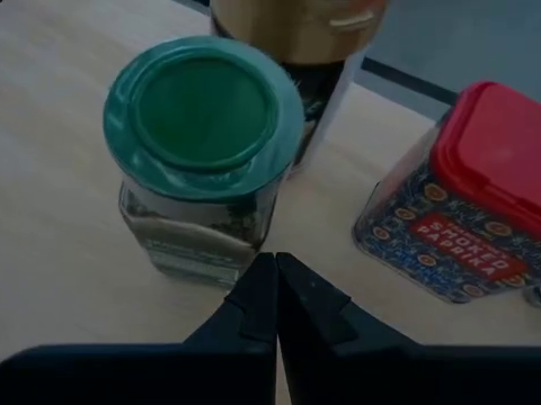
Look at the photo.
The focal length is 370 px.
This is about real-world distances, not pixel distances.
Query: how far the point at <402, 93> from the point at <258, 95>
Result: 151.4 centimeters
Query: Which has the larger depth value, the point at <399, 185> or the point at <498, 63>?
Result: the point at <498, 63>
Query: What's the distance to the point at <296, 294> from the camera position?
Result: 7.8 centimeters
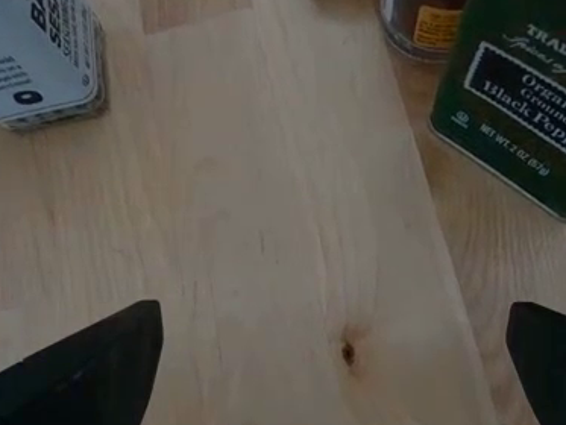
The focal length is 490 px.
Query: how far the point at <557, 281> from the point at <487, 22>
Result: 8.2 centimeters
Query: Which has the larger depth value, the point at <229, 26> or the point at <557, 281>?
Result: the point at <229, 26>
Query: What's the distance to the point at <301, 366> from the camera position?
Result: 15.0 centimeters
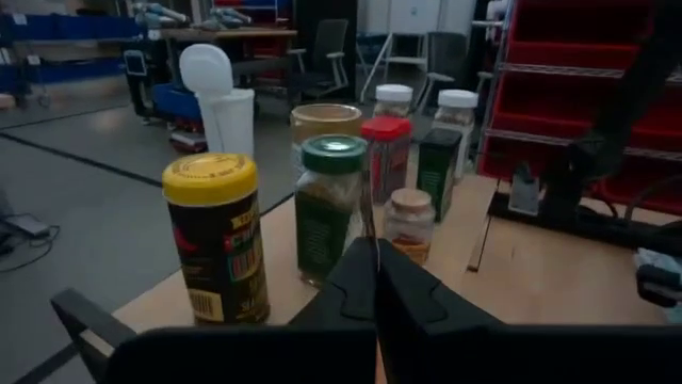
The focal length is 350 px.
Query: how far the point at <48, 83> from the point at <189, 205>
Result: 553.6 centimeters
Query: Which has the larger depth value, the point at <461, 323> or the point at <102, 126>?
Result: the point at <102, 126>
Query: What's the distance to the point at <364, 294> from the camera position?
Result: 6.9 centimeters
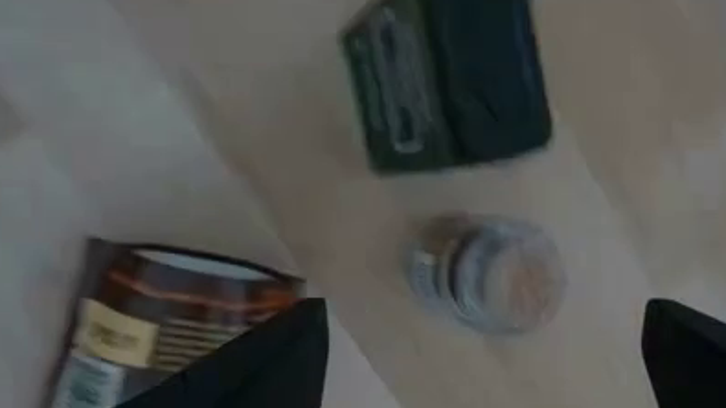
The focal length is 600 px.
Query: how far the point at <56, 8> from the point at <432, 193>
Result: 14.3 centimeters
Query: Which has the larger depth value, the point at <614, 120> or the point at <195, 328>?
Result: the point at <614, 120>
Query: What's the distance to the point at <56, 8> from the camera position?
Result: 20.1 centimeters
